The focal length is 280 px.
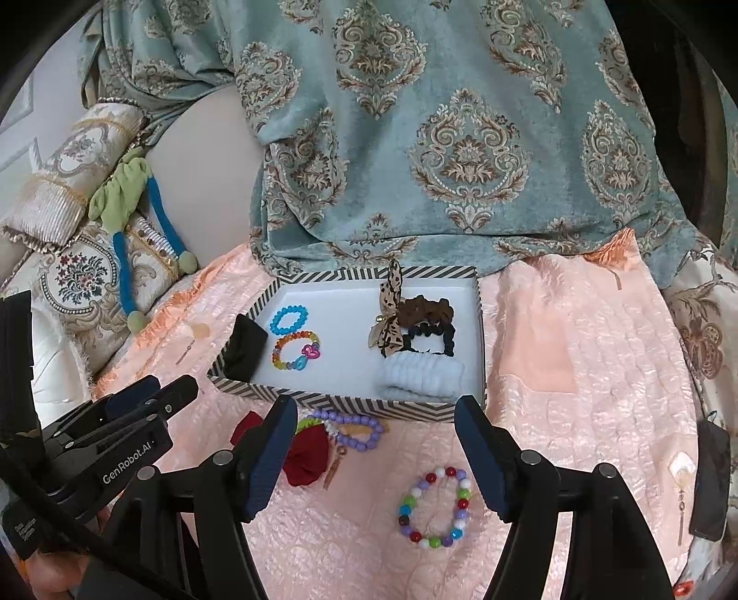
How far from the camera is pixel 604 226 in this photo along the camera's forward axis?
0.370 meters

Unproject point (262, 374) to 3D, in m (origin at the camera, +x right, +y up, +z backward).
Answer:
(-0.144, -0.061, -0.352)

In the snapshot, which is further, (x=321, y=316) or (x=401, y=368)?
(x=321, y=316)

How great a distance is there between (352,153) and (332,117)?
0.117m

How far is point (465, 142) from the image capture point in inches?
15.50

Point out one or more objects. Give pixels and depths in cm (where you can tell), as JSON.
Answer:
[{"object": "multicoloured bead bracelet", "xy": [436, 507]}, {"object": "pink quilt", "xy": [576, 369], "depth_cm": 25.8}, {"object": "striped-rim white tray", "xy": [322, 401], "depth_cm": 27.5}, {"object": "purple bead bracelet", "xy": [354, 431]}]

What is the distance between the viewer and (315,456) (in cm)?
23.8

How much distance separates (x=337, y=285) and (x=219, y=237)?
1.649 feet

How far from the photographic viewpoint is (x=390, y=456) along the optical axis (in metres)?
0.245

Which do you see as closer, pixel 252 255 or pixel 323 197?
pixel 323 197

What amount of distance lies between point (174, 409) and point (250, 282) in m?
0.452

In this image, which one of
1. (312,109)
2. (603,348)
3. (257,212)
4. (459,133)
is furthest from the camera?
(257,212)

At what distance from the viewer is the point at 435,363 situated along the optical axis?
270mm

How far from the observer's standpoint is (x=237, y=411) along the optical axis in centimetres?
31.6

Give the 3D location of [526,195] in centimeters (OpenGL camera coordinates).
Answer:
(26.3, 22.4, -39.5)

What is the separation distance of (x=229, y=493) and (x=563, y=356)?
34.2 cm

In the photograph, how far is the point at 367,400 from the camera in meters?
0.253

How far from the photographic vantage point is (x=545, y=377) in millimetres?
265
